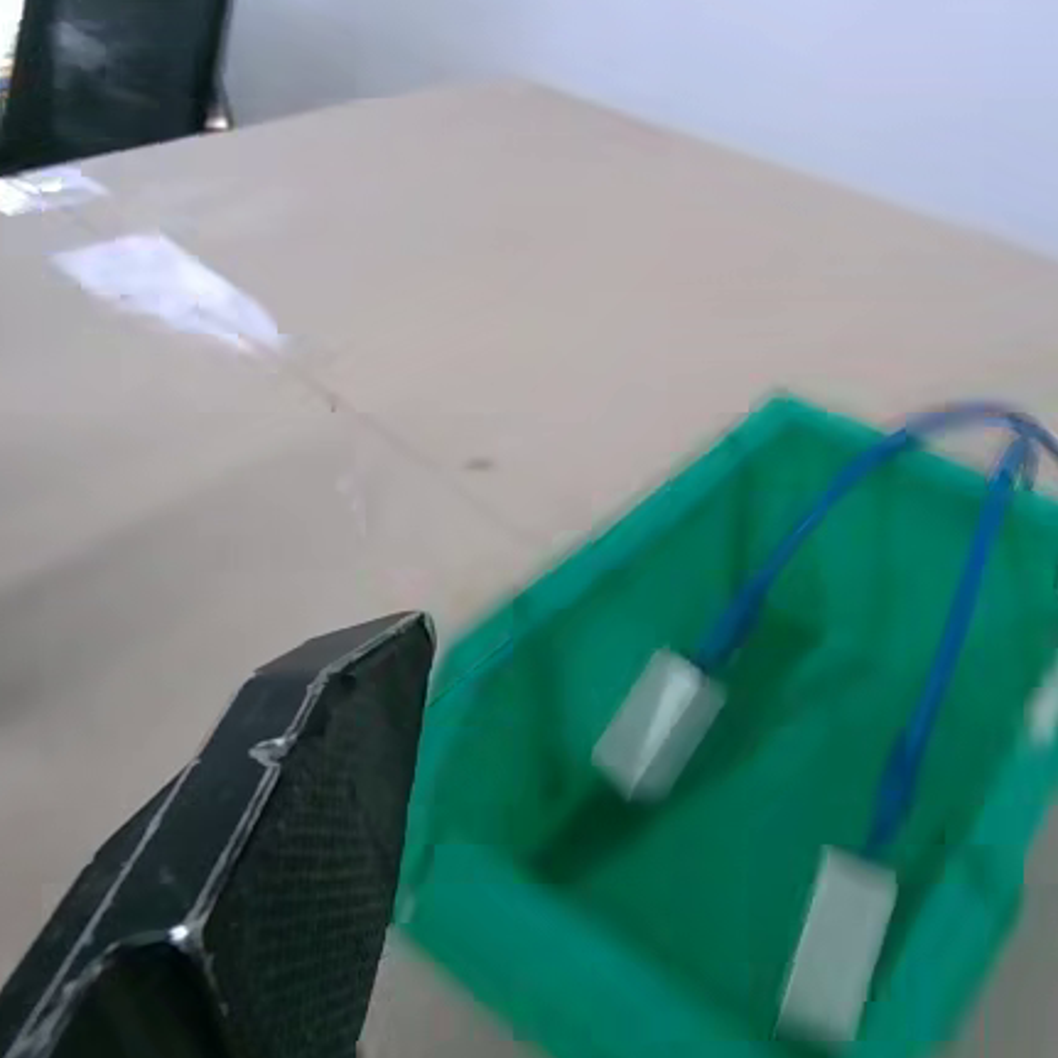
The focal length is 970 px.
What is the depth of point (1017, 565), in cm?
25.6
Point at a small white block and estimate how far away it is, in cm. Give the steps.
Location: (673, 703)
Endpoints: (619, 790), (695, 667)
Size in the image = √((695 − 619)² + (790 − 667)²) = 145 px
Actual size ≈ 3.4 cm
Distance from the camera = focal length × actual size / size in the image = 970 × 3.4 / 145 = 22.7 cm
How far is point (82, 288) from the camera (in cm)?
51.1
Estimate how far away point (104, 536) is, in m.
0.35
